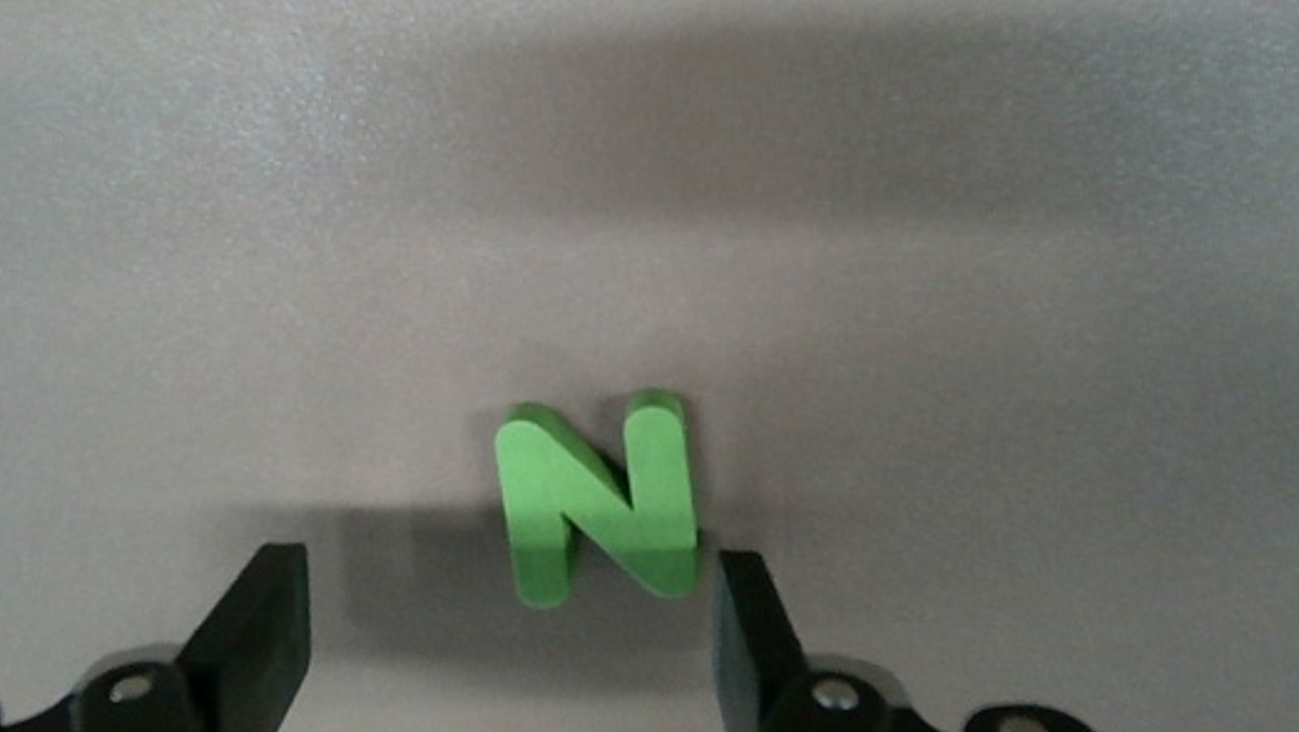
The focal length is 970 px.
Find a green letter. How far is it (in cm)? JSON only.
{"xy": [558, 489], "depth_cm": 15.1}
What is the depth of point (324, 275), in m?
0.157
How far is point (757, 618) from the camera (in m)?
0.132
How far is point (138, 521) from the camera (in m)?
0.167
